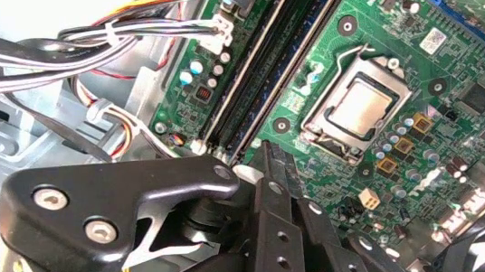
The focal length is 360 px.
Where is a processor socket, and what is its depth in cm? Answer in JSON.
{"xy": [366, 94], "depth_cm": 23.3}
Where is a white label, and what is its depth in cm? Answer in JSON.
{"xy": [434, 38], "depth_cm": 22.0}
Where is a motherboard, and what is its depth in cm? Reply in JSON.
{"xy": [394, 86], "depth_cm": 23.2}
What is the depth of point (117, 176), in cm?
9.1
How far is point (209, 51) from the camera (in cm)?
22.4
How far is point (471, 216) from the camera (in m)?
0.281
